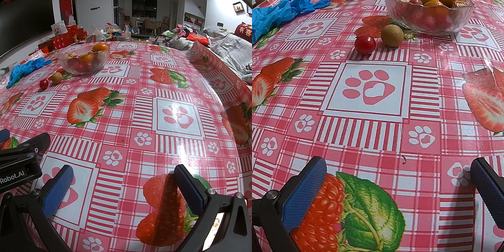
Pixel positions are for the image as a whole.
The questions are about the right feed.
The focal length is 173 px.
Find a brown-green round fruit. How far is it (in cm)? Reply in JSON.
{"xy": [392, 35], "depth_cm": 17.8}
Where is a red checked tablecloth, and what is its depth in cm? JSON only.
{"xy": [368, 91], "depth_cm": 15.3}
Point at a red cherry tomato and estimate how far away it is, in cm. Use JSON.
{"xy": [365, 44], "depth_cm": 17.2}
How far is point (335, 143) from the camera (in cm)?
12.3
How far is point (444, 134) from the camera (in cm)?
12.8
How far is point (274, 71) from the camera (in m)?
0.17
